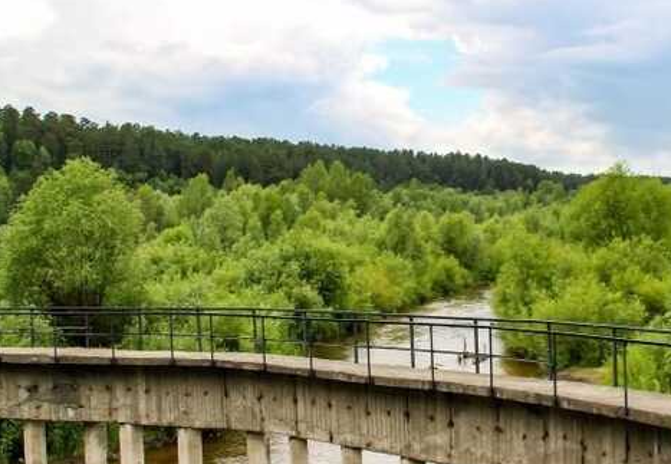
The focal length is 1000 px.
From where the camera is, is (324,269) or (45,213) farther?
(324,269)

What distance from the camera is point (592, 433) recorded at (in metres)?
15.5

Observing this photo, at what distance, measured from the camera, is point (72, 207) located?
135 ft

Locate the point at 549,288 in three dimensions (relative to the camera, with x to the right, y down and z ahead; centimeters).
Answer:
(1218, 319, 5630)

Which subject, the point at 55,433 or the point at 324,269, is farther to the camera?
the point at 324,269

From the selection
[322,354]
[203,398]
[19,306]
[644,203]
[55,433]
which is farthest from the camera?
[644,203]

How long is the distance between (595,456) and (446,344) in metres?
34.6

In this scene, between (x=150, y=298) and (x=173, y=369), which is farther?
(x=150, y=298)

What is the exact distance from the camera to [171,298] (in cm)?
4639

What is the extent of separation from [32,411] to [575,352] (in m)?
28.8

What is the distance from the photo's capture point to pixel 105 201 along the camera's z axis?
42.7 meters

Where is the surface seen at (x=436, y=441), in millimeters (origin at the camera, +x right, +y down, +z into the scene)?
(1821, 3804, 17917)

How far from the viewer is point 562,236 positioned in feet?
255

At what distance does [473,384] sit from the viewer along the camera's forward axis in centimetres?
1694

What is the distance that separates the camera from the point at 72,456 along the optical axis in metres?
34.3

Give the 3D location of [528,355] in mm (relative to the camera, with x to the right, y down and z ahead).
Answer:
(10103, 6485, 51842)

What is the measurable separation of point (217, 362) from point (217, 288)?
1211 inches

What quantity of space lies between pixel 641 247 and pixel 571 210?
1319 centimetres

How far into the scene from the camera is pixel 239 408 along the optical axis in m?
21.4

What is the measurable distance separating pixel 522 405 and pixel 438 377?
1790 mm

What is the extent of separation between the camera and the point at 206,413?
71.6ft

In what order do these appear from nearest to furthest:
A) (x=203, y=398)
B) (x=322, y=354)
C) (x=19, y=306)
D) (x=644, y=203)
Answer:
(x=203, y=398) → (x=19, y=306) → (x=322, y=354) → (x=644, y=203)

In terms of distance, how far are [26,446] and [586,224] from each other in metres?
50.8
